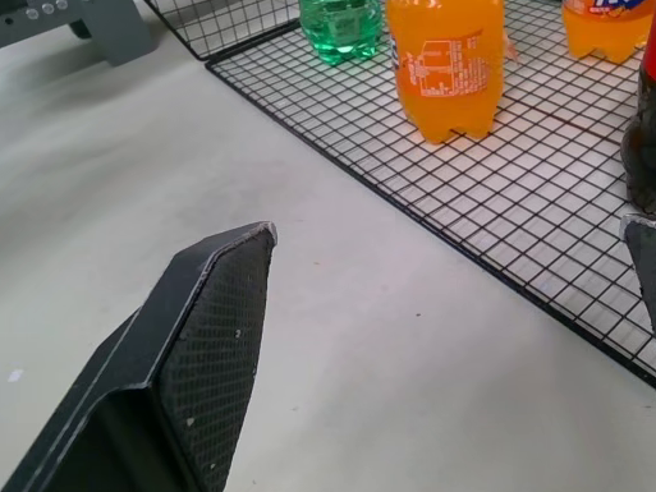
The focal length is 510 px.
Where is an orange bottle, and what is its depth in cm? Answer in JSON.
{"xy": [446, 4], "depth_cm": 24.1}
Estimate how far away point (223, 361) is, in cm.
7.4
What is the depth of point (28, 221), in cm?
27.1
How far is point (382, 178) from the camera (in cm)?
26.4
